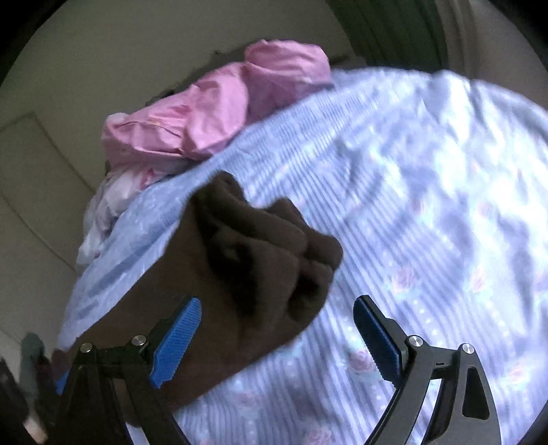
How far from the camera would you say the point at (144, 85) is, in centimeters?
Approx. 120.2cm.
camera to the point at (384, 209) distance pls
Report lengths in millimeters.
Approx. 179mm.
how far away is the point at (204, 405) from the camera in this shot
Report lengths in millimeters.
Approx. 142mm.
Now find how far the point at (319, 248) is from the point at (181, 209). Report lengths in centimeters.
Approx. 30.7cm.
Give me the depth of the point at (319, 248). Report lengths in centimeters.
Approx. 14.2cm.
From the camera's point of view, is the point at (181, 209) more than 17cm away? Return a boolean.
True
